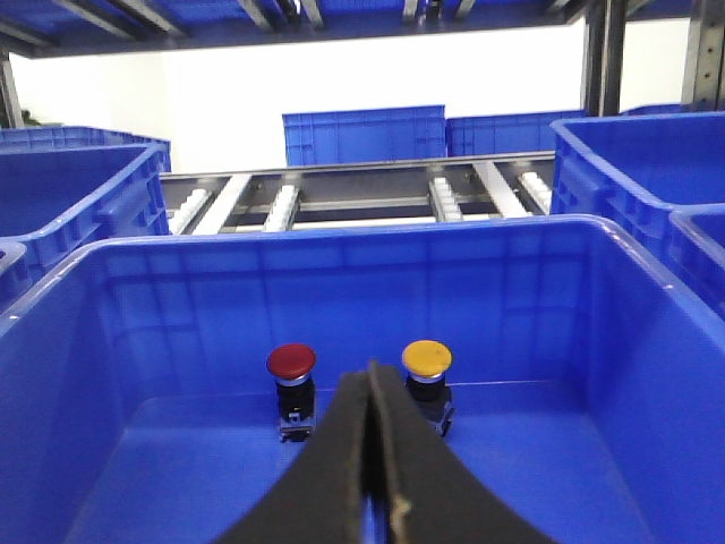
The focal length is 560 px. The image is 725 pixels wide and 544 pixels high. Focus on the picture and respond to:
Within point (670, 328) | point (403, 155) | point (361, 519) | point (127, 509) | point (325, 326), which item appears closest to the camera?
point (361, 519)

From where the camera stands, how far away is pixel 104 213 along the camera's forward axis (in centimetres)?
58.8

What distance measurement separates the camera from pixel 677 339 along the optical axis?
0.34 metres

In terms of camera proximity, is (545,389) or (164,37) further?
(164,37)

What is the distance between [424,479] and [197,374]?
473 mm

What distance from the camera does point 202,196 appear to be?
3.582 ft

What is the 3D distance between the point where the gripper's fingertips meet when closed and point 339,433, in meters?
0.03

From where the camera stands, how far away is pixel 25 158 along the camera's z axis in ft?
2.52

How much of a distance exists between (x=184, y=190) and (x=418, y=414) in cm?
111.8

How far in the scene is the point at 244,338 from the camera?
49.7 centimetres

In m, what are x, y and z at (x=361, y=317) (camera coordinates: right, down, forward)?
(0.003, 0.051, 0.487)

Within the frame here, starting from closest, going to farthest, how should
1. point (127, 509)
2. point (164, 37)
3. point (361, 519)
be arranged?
point (361, 519)
point (127, 509)
point (164, 37)

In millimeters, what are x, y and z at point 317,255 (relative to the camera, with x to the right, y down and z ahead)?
(-34, -3, 461)

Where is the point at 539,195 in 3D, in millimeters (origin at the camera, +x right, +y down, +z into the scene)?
(331, -116, 1025)

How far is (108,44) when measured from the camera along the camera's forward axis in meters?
2.03

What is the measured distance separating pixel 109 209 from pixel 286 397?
30.2 centimetres

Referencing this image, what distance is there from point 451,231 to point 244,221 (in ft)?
2.46

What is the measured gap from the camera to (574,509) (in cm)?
40.3

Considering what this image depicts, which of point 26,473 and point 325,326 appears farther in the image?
point 325,326

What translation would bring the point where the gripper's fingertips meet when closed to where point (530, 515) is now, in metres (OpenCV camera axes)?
(0.120, 0.151, 0.286)

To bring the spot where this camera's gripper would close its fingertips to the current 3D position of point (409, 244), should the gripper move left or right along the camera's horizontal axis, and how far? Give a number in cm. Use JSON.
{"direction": "right", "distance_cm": 3.9}

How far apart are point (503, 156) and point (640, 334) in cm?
81.9

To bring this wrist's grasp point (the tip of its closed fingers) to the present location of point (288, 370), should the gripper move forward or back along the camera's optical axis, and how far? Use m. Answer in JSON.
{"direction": "forward", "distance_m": 0.321}

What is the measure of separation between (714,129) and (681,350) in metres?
0.55

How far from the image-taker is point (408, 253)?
1.511ft

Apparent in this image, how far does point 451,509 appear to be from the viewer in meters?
0.07
